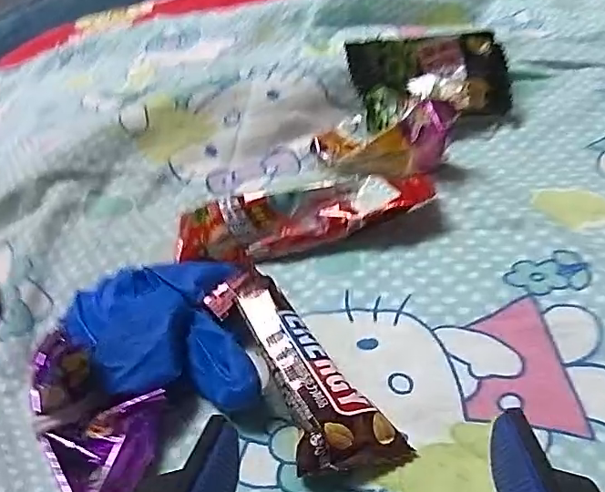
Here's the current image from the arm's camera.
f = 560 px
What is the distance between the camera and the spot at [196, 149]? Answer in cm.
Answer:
28.8 cm.
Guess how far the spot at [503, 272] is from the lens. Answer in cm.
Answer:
18.3 cm.
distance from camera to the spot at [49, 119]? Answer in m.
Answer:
0.400 m.
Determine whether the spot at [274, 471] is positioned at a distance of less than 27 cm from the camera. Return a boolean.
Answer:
True
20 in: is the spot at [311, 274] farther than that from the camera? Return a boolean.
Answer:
False
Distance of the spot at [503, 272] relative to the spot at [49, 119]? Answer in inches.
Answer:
14.2 in.
